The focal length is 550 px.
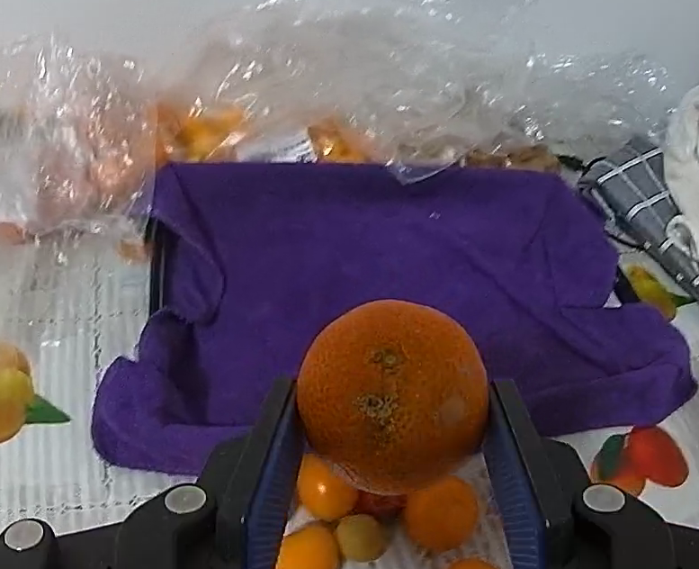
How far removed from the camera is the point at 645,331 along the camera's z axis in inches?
13.73

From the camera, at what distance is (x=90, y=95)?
0.335 m

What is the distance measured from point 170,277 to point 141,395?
0.316 ft

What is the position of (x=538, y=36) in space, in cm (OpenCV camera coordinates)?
(18.8, -25.0, 49.6)

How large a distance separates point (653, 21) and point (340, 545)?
2.019 feet

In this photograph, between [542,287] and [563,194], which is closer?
[542,287]

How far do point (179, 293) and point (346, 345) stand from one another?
234 millimetres

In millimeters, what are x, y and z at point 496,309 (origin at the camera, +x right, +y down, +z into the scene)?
(101, 18, 375)

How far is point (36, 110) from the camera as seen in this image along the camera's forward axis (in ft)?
1.034

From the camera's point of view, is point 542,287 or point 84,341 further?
point 542,287

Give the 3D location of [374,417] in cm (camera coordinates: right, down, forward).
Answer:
(0.5, 2.5, 10.2)

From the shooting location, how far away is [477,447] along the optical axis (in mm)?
109

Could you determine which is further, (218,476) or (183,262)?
(183,262)

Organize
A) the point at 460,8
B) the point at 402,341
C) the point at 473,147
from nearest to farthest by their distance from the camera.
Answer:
the point at 402,341, the point at 460,8, the point at 473,147

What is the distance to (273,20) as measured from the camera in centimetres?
39.3

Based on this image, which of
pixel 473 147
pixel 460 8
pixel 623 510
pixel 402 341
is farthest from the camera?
pixel 473 147

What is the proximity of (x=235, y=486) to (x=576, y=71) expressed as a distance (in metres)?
0.487

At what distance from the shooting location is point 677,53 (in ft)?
1.839

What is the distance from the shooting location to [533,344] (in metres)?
0.359

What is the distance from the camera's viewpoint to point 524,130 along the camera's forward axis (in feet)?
1.363

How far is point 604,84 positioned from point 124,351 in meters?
0.441

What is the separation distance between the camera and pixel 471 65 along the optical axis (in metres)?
0.428

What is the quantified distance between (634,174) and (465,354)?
0.447 metres
